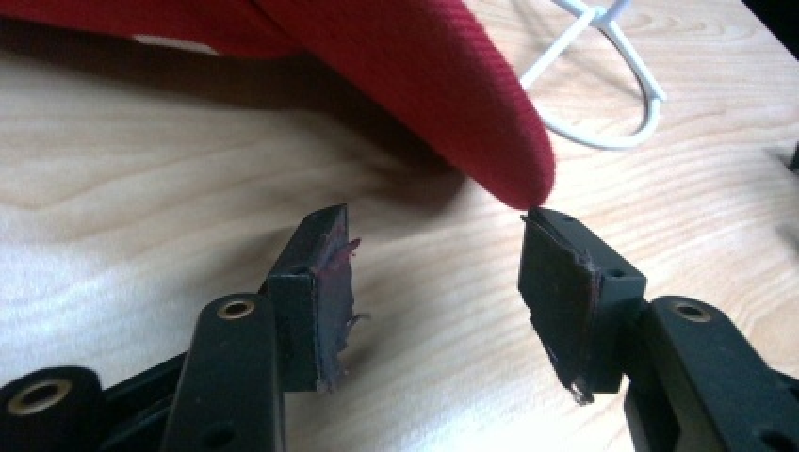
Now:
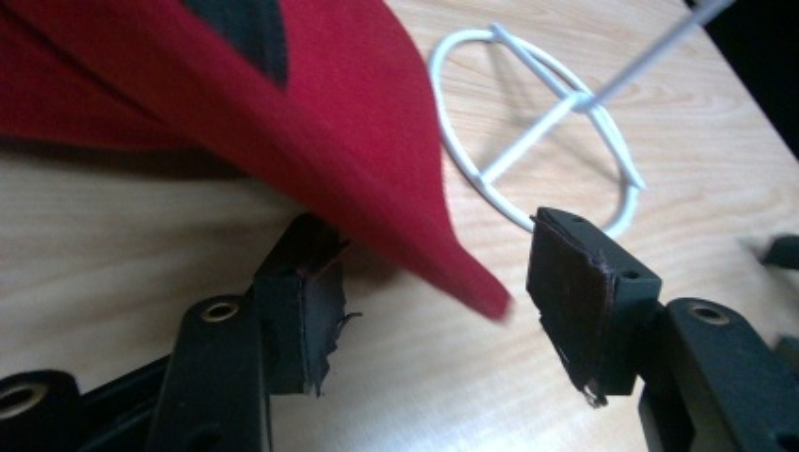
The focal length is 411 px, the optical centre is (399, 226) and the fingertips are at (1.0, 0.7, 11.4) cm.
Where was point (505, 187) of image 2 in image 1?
[535, 100]
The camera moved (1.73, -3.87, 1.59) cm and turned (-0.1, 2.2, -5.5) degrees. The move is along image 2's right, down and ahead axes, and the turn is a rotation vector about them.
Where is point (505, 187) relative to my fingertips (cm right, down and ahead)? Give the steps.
Same point in image 1: (535, 100)
Lens distortion: small
Without the rotation = (535, 100) rotated by (0.1, -2.2, 5.5) degrees = (529, 113)
Disparity in y = 113 − 187 = -74 px
Pixels from centre = 113 − 226 = -113 px
Depth = (focal length × move down − pixels from centre × move ahead) / disparity = (411 × (-3.87) − (-113) × 1.59) / (-74) = (-1590.57 − (-179.67)) / (-74) = -1410.9 / (-74) = 19.1 cm
Right of the camera = (x − centre x) × depth / focal length = (505 − 399) × 19.1 / 411 = 4.9 cm
Down from the camera = (y − centre y) × depth / focal length = (187 − 226) × 19.1 / 411 = -1.8 cm
From the fingertips = (right, down, depth) − fingertips = (4.9, -1.8, 19.1) − (1.0, 0.7, 11.4) = (3.9, -2.5, 7.7) cm
If I closed now, would that point be between the fingertips? no
